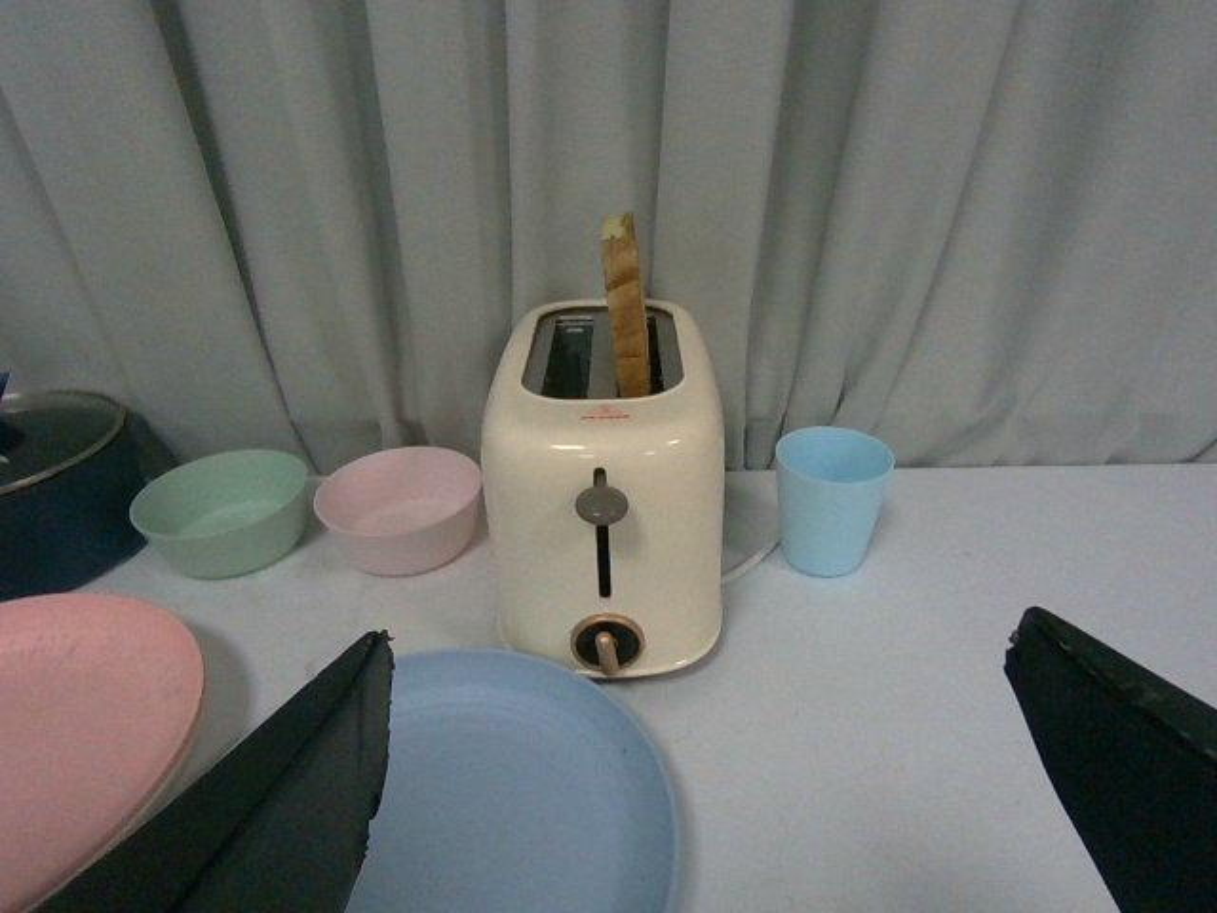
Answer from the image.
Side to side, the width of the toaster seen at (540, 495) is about 12 centimeters.
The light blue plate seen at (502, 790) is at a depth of 37 centimeters.
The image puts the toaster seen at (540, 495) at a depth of 37 centimeters.
